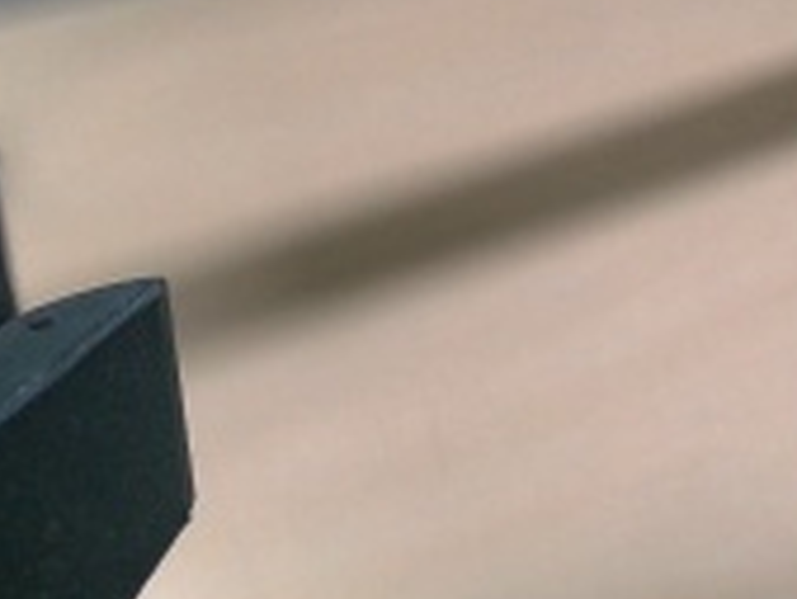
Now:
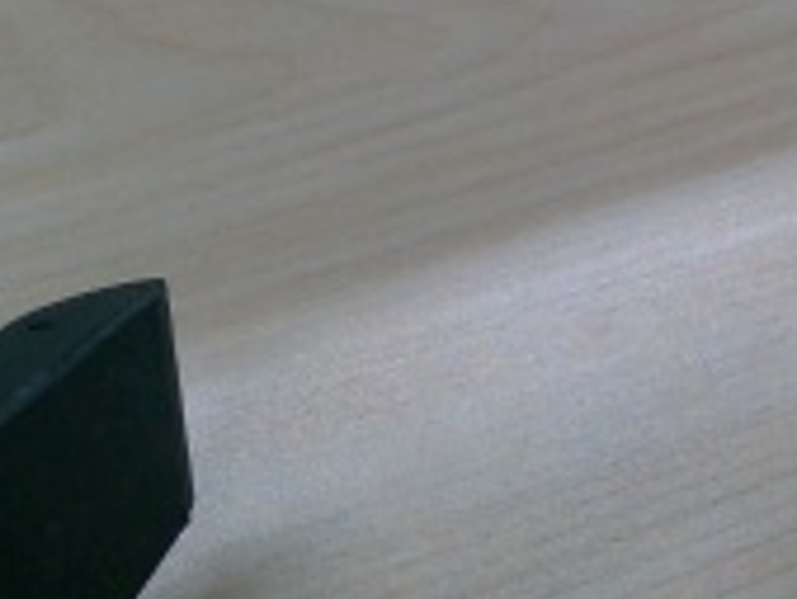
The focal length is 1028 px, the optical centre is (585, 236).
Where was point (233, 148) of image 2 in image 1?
out of view
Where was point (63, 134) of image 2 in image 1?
out of view
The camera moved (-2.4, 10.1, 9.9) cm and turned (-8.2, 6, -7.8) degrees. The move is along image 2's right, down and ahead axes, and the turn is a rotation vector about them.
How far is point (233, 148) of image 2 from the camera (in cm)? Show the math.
Same point in image 1: out of view, so can't triangulate
Depth: about 17.4 cm
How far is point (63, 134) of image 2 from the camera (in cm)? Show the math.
Same point in image 1: out of view, so can't triangulate
Depth: about 17.0 cm
